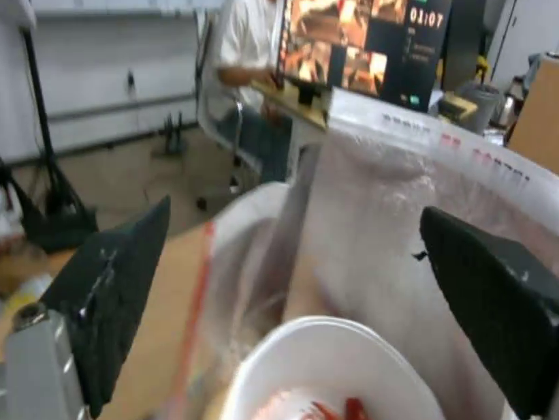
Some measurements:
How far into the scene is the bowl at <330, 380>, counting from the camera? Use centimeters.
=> 38.2 centimeters
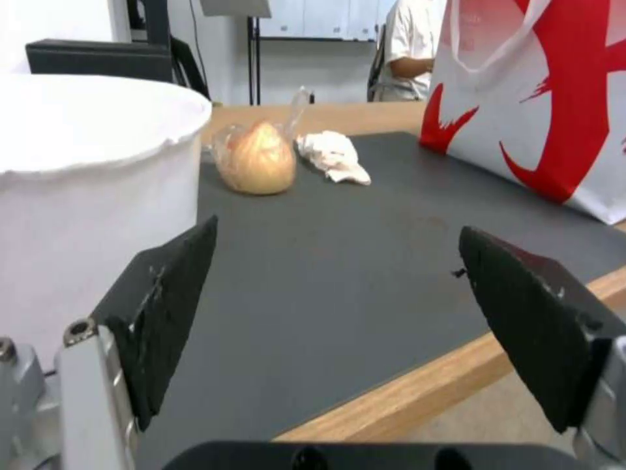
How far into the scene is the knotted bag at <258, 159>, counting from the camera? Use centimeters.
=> 34.6 centimeters
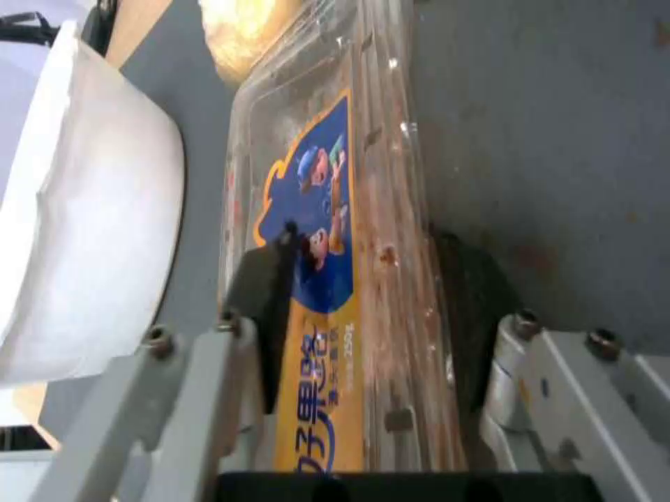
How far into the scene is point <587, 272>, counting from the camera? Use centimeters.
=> 10.1 centimeters
